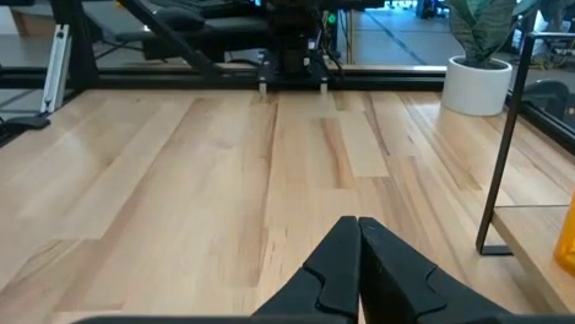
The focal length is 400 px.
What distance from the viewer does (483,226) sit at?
0.316 meters

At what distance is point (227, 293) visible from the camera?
11.74 inches

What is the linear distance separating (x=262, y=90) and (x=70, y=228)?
0.397 m

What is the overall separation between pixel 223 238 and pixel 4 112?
485mm

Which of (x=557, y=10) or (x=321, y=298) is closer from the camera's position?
(x=321, y=298)

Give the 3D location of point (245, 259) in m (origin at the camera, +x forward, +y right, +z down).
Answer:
(0.330, -0.033, 0.080)

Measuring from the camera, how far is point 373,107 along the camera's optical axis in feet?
2.078

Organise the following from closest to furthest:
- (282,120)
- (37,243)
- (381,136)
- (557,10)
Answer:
1. (37,243)
2. (381,136)
3. (282,120)
4. (557,10)

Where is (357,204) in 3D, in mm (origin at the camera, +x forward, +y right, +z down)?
(396, 71, 43)

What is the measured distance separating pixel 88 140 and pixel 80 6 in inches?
10.93

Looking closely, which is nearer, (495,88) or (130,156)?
(130,156)

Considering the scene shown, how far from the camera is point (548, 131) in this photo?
0.529 meters

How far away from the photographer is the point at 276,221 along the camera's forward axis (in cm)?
37.4

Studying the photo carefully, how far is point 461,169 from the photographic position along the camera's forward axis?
45.3 centimetres

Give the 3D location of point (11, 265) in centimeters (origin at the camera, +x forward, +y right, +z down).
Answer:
(33.2, -21.6, 8.2)

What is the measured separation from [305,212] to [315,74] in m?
0.382

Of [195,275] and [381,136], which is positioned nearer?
[195,275]

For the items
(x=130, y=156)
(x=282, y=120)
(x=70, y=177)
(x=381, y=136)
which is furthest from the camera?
(x=282, y=120)

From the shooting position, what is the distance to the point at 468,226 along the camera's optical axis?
0.359 metres

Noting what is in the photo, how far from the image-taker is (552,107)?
1.894 feet

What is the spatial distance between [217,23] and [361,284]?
910mm

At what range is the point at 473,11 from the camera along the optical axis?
0.545m
